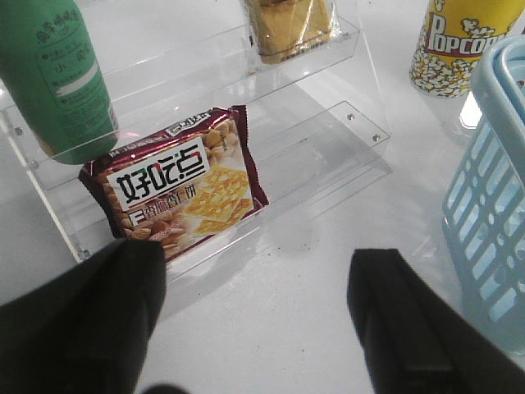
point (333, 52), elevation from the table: 11.2 centimetres
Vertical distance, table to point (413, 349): 28.7 centimetres
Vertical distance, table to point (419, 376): 28.8 centimetres
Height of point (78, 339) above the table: 28.5 centimetres
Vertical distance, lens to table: 36.2 centimetres
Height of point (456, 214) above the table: 3.8 centimetres
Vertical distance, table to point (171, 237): 4.8 centimetres
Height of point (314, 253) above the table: 0.0 centimetres
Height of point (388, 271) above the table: 27.3 centimetres
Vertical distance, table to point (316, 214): 0.0 centimetres
